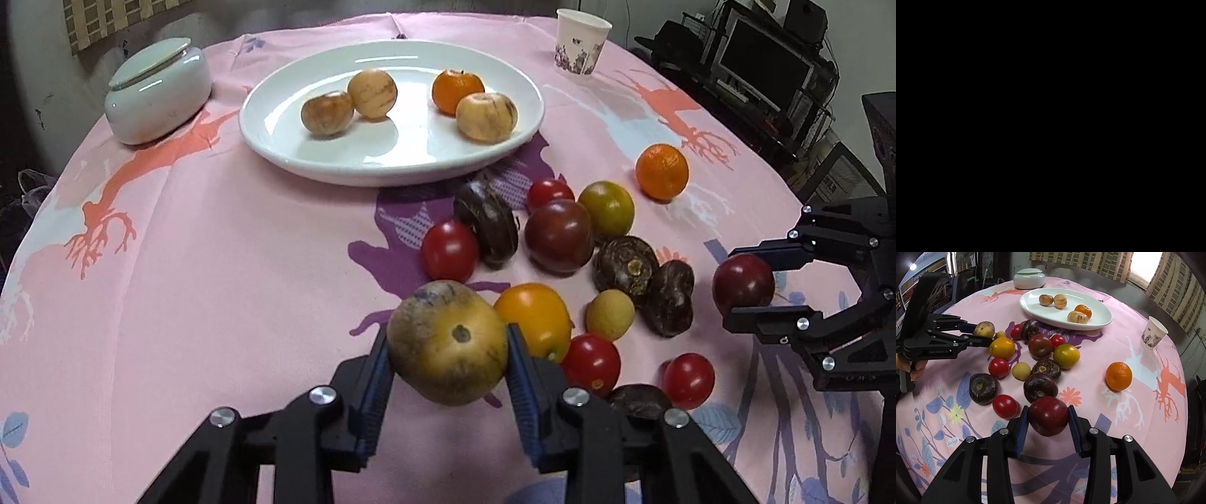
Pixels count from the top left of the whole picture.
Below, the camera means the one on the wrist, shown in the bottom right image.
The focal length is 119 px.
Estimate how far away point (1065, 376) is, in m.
0.186
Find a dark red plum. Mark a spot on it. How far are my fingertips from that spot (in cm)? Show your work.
Where the fingertips would meet: pixel (1050, 411), depth: about 12.9 cm
Dark red plum: pixel (1048, 417), depth: about 9.5 cm
Ahead = object depth - fingertip depth = 9.5 - 12.9 = -3.4 cm
Right of the fingertips: about -0.2 cm
Down from the fingertips: about -0.5 cm
Total distance = sqrt(ahead^2 + right^2 + down^2) = sqrt((-3.4)^2 + (-0.2)^2 + (-0.5)^2) = 3.4 cm
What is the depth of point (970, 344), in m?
0.137
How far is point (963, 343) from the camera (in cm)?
12.1
